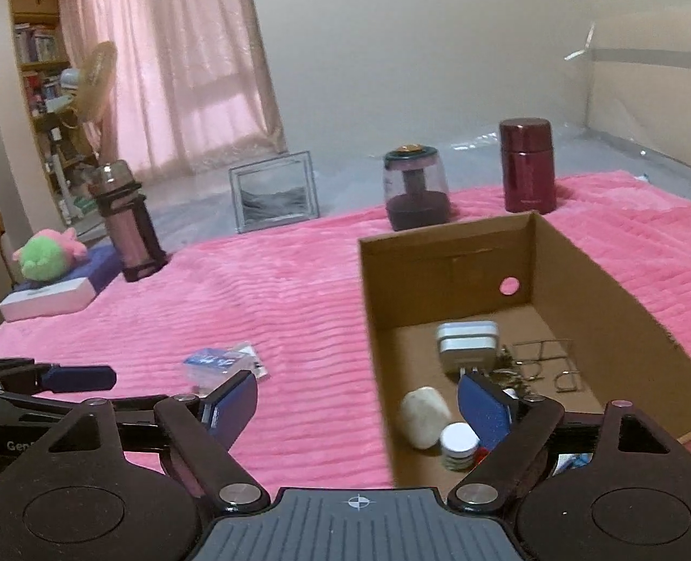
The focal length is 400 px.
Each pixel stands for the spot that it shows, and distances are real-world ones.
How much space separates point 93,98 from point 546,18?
2097 mm

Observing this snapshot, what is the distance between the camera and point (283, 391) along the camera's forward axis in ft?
1.481

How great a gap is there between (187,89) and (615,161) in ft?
7.068

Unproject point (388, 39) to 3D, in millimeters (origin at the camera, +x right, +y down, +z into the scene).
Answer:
(154, -875, 1283)

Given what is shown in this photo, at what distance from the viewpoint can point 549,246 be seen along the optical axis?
41.1 cm

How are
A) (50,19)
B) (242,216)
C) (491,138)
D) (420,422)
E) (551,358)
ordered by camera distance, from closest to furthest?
(420,422) < (551,358) < (242,216) < (491,138) < (50,19)

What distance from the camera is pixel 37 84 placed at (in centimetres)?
172.8

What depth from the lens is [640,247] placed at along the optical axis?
0.535m

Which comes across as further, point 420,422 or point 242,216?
point 242,216

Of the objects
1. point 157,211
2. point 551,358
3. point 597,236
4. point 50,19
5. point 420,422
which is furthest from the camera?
point 50,19

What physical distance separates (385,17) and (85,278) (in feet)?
4.219

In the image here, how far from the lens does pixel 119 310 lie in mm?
752

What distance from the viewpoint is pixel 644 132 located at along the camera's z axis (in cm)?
100.8

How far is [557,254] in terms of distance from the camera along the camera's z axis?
394 mm

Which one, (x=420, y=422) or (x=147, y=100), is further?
(x=147, y=100)

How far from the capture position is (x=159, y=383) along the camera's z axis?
512 mm

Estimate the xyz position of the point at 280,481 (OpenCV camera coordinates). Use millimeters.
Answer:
(-61, 186, 341)

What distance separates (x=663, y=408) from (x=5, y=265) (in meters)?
2.299

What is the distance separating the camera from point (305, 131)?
4.740 ft

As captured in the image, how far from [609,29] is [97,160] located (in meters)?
2.856

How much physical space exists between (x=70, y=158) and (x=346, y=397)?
2.469 meters

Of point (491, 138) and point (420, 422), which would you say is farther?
point (491, 138)

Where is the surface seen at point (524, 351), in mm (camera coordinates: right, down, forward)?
(200, 80, 420)
